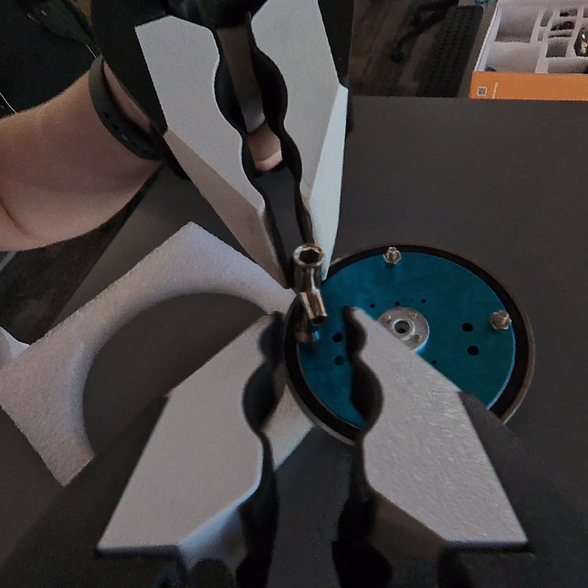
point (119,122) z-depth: 27.5 centimeters.
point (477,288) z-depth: 15.4 centimeters.
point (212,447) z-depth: 7.8 centimeters.
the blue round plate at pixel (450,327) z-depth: 14.6 centimeters.
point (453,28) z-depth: 122.6 centimeters.
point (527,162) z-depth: 22.2 centimeters.
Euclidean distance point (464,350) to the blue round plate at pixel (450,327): 1.1 centimeters.
